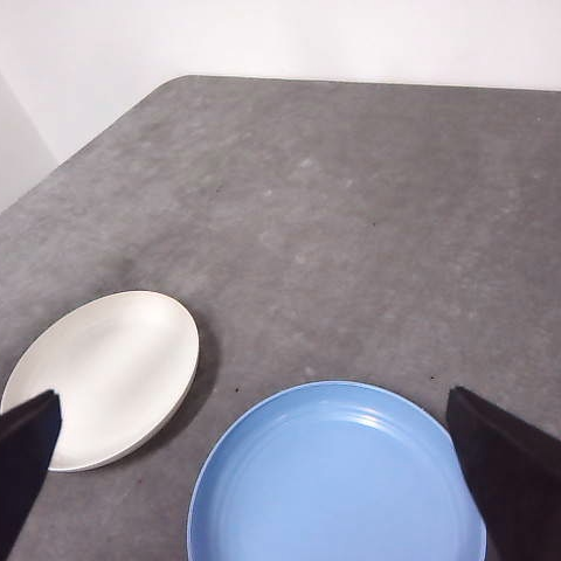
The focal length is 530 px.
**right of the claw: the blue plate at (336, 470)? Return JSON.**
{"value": true}

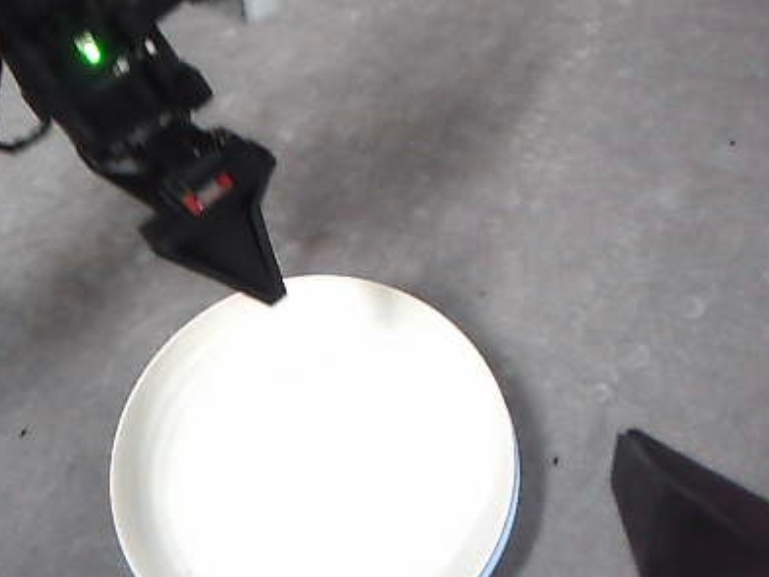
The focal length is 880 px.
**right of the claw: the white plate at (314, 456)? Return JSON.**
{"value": true}

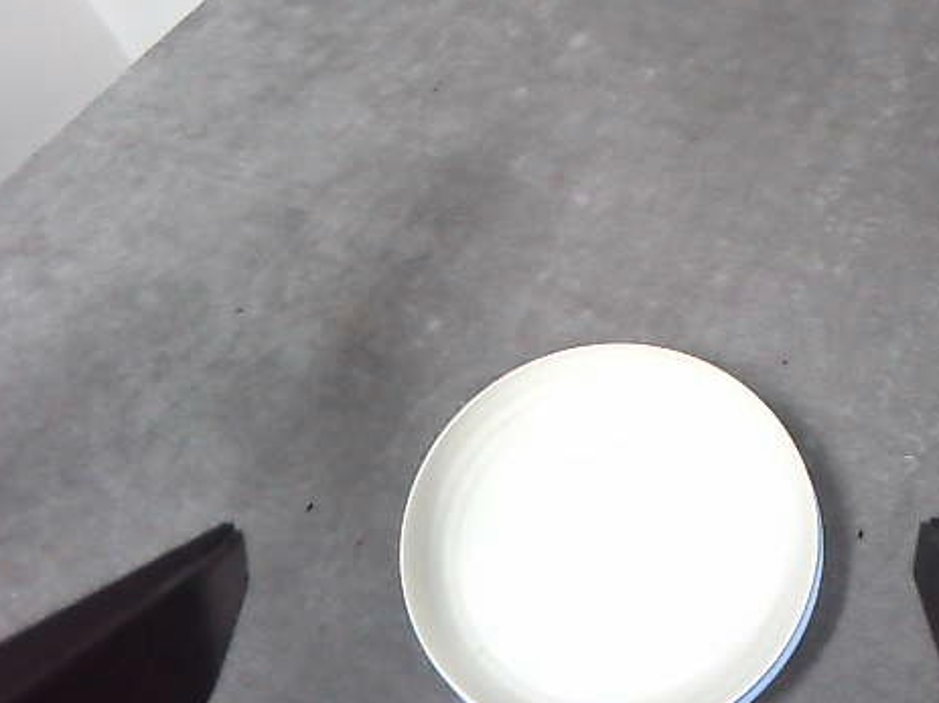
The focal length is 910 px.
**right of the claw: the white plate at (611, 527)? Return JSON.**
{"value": true}

